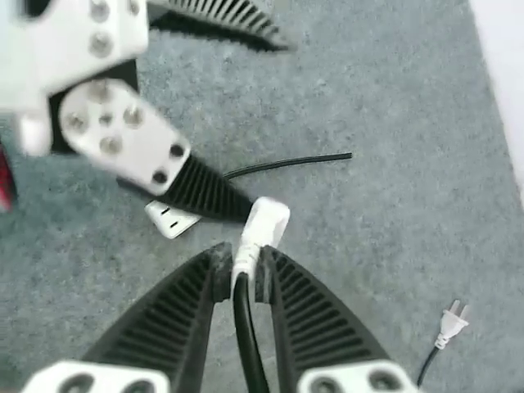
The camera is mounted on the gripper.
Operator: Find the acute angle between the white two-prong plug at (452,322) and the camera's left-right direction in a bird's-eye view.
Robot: About 62°
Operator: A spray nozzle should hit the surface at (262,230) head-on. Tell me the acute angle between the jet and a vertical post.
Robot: About 43°
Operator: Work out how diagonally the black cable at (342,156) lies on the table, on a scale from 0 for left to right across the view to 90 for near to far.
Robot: About 10°
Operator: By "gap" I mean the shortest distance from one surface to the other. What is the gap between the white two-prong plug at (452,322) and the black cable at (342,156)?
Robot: About 0.192 meters
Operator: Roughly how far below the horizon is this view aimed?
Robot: About 72°
